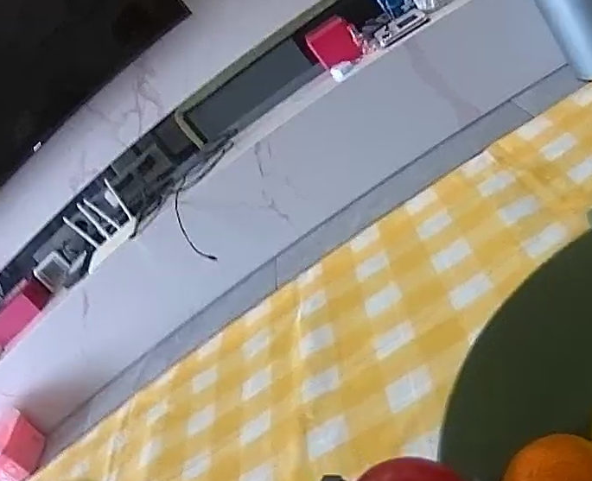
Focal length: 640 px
Q: distance camera the point at 217,176
A: 1.74 m
Q: distance camera the point at 346,172
A: 1.74 m
Q: distance camera the point at 251,6
A: 1.80 m
Q: distance camera the point at 75,162
A: 1.97 m
Q: distance camera the point at 44,256
A: 2.10 m
Q: distance camera the point at 576,361
A: 0.25 m
Q: Estimate depth: the point at 122,356.
A: 1.94 m
Q: Can you estimate how far the point at 346,172 is from the point at 251,6?
A: 0.57 m
